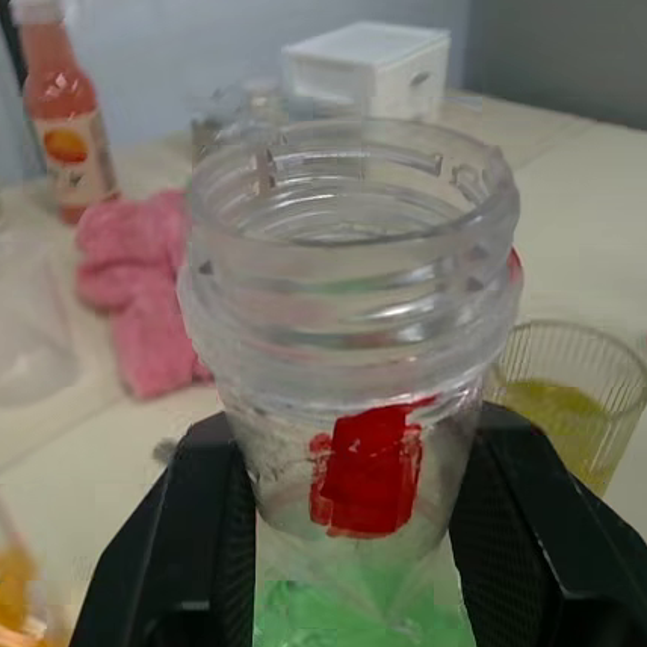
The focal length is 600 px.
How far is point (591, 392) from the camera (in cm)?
29.0
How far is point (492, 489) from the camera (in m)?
0.07
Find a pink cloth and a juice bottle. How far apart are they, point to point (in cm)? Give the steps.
Pink cloth: at (129, 241), depth ~ 47.9 cm
Juice bottle: at (58, 89), depth ~ 50.6 cm
Gap in the image plane ~ 15.2 cm
Depth gap = 50.6 - 47.9 = 2.7 cm
Distance = sqrt(gap in the image plane**2 + depth gap**2) = sqrt(15.2**2 + 2.7**2) = 15.4 cm
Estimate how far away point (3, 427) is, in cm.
38.0
